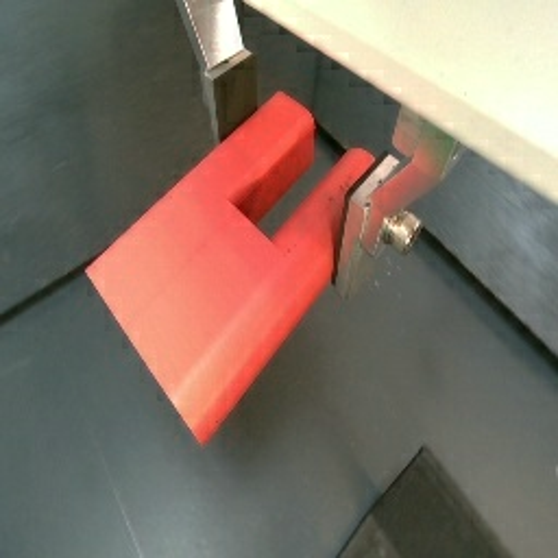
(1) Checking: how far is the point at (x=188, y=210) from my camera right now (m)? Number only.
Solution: 0.130
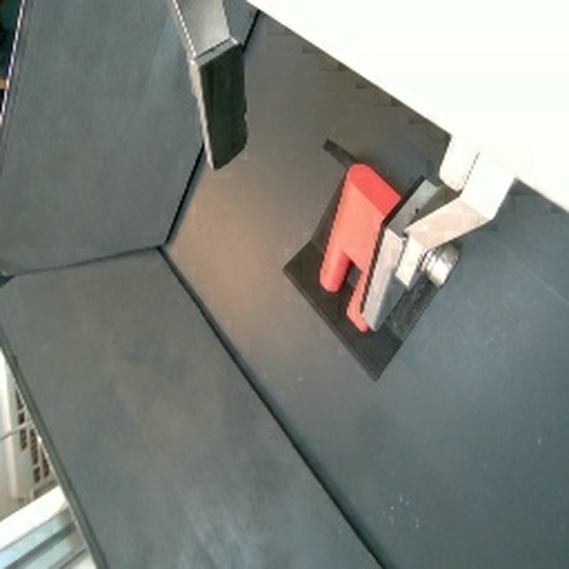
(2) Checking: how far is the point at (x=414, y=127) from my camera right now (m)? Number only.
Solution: 0.314
